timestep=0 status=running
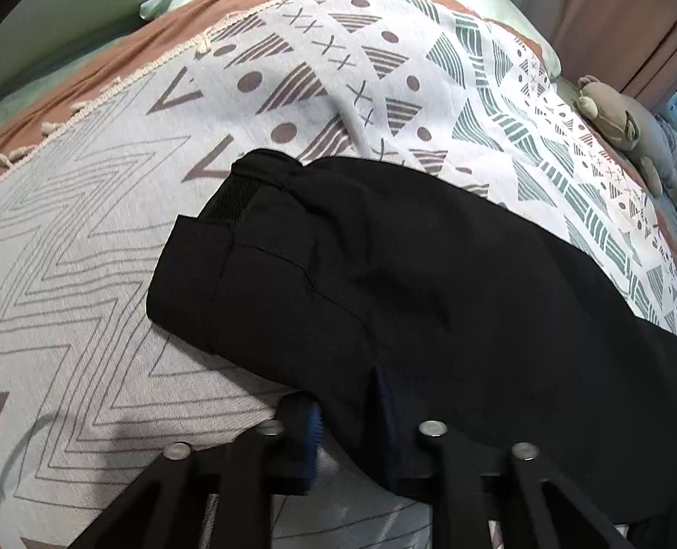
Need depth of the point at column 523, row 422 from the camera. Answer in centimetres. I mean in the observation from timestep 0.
11.7 centimeters
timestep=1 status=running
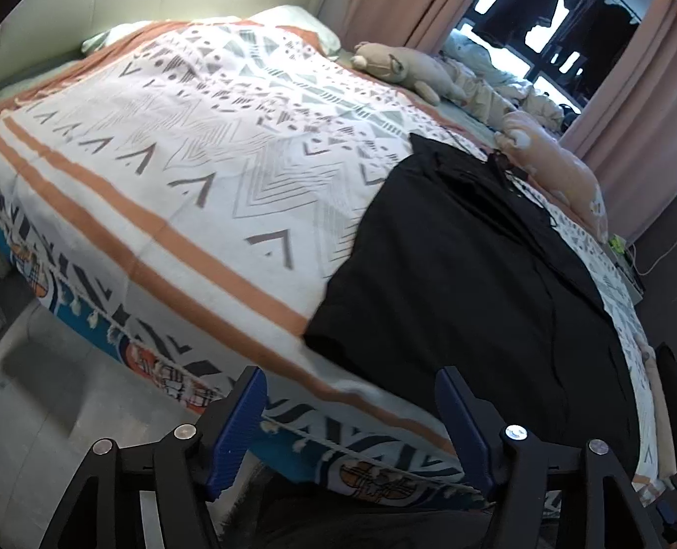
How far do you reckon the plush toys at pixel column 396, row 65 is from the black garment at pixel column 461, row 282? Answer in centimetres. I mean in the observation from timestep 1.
108.4 centimeters
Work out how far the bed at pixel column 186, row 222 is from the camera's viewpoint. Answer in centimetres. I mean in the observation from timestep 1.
19.3 centimeters
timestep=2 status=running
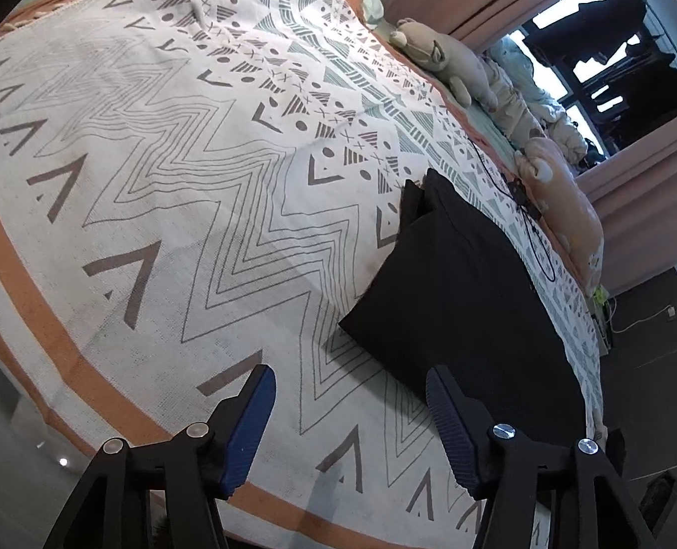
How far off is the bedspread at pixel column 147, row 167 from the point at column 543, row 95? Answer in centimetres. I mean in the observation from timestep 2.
217.8 centimeters
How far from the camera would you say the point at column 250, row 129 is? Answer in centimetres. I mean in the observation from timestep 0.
16.9 centimeters
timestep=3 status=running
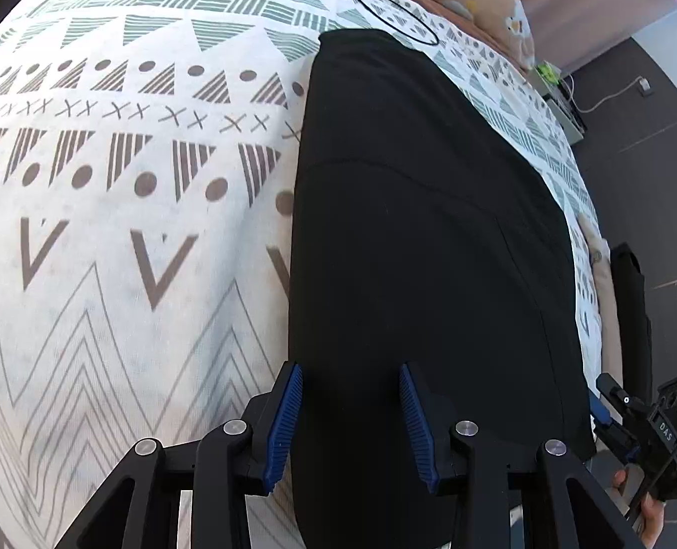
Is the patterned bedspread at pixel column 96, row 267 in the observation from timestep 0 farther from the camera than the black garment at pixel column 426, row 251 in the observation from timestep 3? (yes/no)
no
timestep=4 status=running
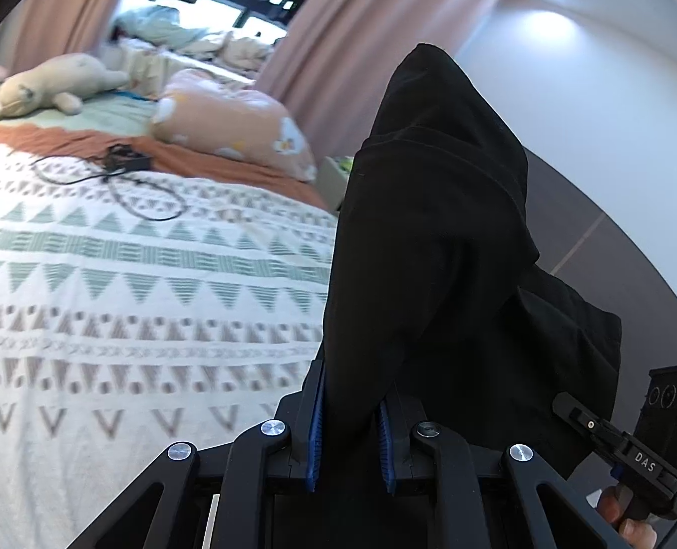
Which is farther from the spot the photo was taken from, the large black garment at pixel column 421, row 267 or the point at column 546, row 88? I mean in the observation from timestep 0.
the point at column 546, row 88
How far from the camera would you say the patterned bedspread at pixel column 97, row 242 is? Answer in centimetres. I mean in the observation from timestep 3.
12.0 centimeters
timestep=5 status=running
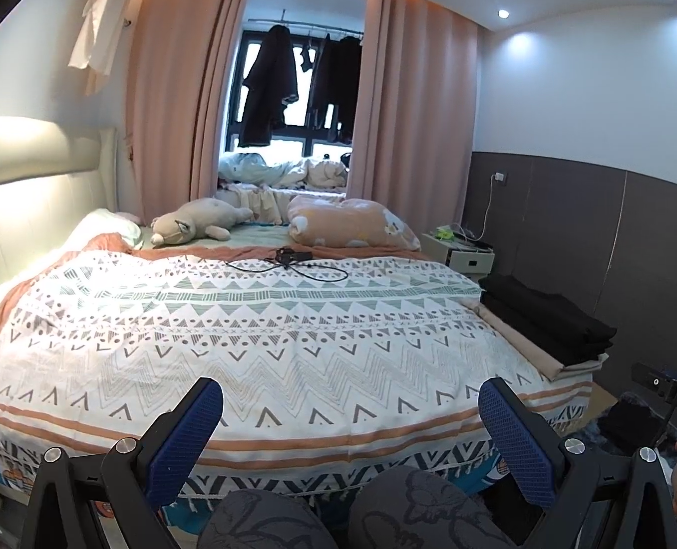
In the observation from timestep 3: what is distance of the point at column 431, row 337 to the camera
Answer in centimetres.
14.0 centimeters
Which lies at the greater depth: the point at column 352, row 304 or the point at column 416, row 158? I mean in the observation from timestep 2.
the point at column 416, row 158
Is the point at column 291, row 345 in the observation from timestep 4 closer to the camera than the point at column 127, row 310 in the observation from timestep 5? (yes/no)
yes
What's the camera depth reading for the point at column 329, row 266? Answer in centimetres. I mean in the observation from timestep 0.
13.0 centimeters
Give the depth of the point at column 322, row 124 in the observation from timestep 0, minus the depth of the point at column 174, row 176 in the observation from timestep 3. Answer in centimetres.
2.5 centimeters
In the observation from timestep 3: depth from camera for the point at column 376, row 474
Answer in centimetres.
11.2 centimeters
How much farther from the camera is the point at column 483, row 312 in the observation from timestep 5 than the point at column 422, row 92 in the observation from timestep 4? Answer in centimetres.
73.1 centimeters
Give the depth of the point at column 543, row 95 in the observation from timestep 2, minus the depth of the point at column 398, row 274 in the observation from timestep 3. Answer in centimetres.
125.0 centimeters
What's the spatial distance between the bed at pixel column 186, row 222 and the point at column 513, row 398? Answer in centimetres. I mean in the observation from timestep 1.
29.5 centimeters
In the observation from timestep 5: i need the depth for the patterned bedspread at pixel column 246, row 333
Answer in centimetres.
65.5 centimeters
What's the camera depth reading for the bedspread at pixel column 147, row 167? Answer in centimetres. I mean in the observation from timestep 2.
15.1 centimeters
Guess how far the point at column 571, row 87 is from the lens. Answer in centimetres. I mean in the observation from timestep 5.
123.2 centimeters
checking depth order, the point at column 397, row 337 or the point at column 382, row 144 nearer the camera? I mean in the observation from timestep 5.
the point at column 397, row 337
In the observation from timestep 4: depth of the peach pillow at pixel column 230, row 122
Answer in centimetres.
90.4 centimeters
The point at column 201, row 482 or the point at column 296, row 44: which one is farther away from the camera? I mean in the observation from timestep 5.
the point at column 296, row 44
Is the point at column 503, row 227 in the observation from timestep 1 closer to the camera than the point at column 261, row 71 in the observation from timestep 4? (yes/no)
yes
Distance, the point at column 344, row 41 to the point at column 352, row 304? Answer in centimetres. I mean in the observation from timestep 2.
61.4 centimeters
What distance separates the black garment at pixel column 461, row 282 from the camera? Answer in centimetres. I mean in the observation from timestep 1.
28.2 centimeters
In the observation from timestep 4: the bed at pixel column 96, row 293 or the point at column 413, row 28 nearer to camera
the bed at pixel column 96, row 293
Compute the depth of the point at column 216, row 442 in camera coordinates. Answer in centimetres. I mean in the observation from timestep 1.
6.8 centimeters
